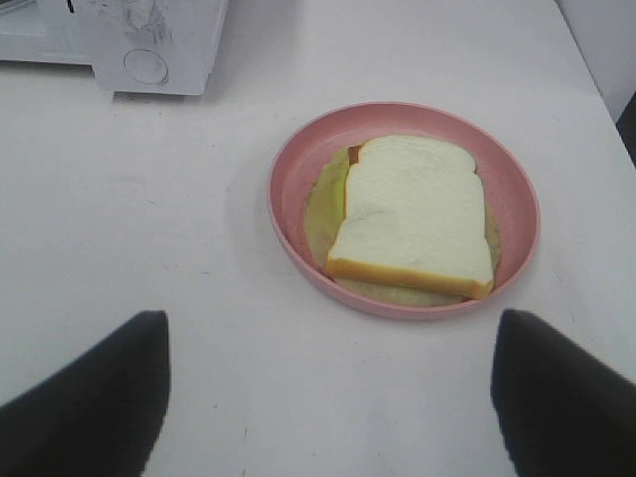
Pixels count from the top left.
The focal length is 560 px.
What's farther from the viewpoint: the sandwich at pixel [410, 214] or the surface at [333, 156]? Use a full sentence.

In this photo, of the sandwich at pixel [410, 214] and the surface at [333, 156], the more distant one is the surface at [333, 156].

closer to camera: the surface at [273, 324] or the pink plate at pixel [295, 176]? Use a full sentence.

Of the surface at [273, 324] and the pink plate at pixel [295, 176], the one in front from the camera's view is the surface at [273, 324].

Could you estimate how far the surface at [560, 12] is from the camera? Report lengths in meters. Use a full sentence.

Measured from the camera, the surface at [560, 12] is 0.657 m away.

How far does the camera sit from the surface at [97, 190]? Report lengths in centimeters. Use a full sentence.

The camera sees the surface at [97, 190] at a depth of 46.2 cm.

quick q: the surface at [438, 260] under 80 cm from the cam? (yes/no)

yes

